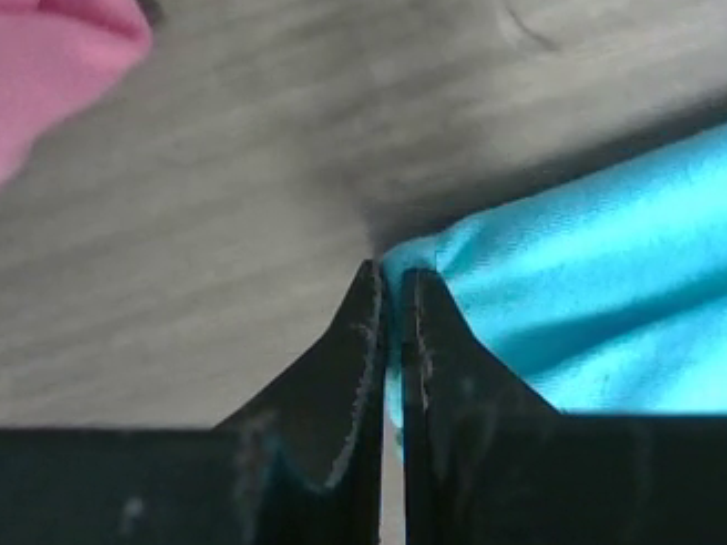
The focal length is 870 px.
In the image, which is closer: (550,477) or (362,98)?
(550,477)

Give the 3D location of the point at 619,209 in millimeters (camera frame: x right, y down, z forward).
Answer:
(44, -11, 146)

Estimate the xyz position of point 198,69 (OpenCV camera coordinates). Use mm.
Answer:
(-27, -34, 144)

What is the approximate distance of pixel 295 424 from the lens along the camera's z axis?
0.273ft

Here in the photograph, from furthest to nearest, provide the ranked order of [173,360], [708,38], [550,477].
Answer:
1. [173,360]
2. [708,38]
3. [550,477]

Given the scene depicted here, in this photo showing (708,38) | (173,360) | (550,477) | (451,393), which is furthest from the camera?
(173,360)

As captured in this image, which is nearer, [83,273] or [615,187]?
[615,187]

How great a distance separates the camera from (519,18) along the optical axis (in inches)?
5.29

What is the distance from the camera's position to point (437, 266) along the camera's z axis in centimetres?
15.3

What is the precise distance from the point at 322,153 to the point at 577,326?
56mm

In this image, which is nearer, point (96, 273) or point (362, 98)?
point (362, 98)

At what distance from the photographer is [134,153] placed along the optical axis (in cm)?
15.4

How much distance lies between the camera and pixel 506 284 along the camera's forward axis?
15.6cm

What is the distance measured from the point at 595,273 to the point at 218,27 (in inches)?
3.05

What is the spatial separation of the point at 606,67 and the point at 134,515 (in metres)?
0.122

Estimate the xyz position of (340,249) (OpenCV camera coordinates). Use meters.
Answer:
(-0.004, -0.005, 0.161)

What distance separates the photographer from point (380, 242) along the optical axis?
0.160 meters

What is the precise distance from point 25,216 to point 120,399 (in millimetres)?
44

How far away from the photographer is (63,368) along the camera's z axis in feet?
0.598

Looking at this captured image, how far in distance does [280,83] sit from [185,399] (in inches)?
2.88

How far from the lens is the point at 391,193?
0.154 meters

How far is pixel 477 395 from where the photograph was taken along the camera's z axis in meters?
0.091
